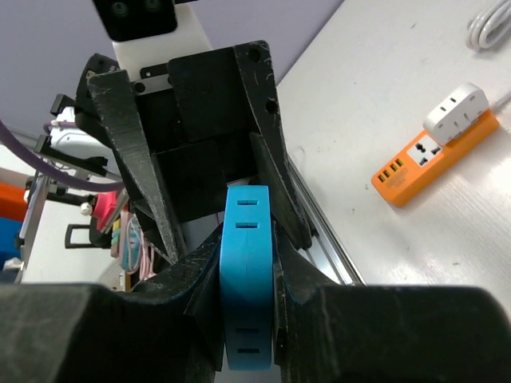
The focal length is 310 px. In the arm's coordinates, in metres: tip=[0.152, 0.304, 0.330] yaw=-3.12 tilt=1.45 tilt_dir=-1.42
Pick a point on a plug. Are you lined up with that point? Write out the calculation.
Plug: at (248, 279)
Going straight down, the gripper lands at: (475, 306)
Offset right in the image ≈ 0.033 m, ignoring height (the point only appears left of the landing spot because of the viewpoint)
Offset up in the image ≈ -0.035 m, ignoring height (the point only appears above the landing spot because of the viewpoint)
Image right, in the arm's axes = (cos(yaw), sin(yaw)) = (cos(-3.12), sin(-3.12)) = (-1.000, -0.022)
Image up, in the arm's axes = (-sin(yaw), cos(yaw)) = (0.022, -1.000)
Move = offset right · image right + offset up · image up = 0.033 · (-1.000, -0.022) + (-0.035) · (0.022, -1.000) = (-0.034, 0.034) m
New position = tip + move = (0.152, 0.304) + (-0.034, 0.034) = (0.118, 0.338) m
Length of the move = √((-0.034)² + 0.034²) = 0.048 m
Lined up (within 0.02 m)? 0.048 ≥ 0.02, so no
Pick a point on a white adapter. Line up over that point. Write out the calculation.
White adapter: at (455, 112)
Going straight down, the gripper lands at: (475, 306)
Offset right in the image ≈ 0.060 m, ignoring height (the point only appears left of the landing spot because of the viewpoint)
Offset up in the image ≈ 0.185 m
Image right, in the arm's axes = (cos(yaw), sin(yaw)) = (cos(-3.12), sin(-3.12)) = (-1.000, -0.022)
Image up, in the arm's axes = (-sin(yaw), cos(yaw)) = (0.022, -1.000)
Move = offset right · image right + offset up · image up = 0.060 · (-1.000, -0.022) + 0.185 · (0.022, -1.000) = (-0.056, -0.186) m
New position = tip + move = (0.152, 0.304) + (-0.056, -0.186) = (0.096, 0.118) m
Length of the move = √((-0.056)² + (-0.186)²) = 0.194 m
Already lined up (within 0.02 m)? 0.194 ≥ 0.02, so no
